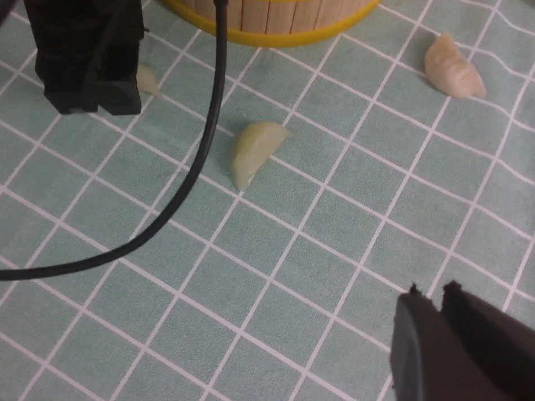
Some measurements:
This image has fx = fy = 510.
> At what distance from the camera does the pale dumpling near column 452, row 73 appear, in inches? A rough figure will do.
15 inches
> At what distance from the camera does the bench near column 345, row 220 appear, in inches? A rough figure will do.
14 inches
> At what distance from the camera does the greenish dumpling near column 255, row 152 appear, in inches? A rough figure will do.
14 inches
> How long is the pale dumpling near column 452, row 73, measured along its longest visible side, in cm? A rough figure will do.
5 centimetres
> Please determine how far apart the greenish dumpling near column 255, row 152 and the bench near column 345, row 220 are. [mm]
79 millimetres
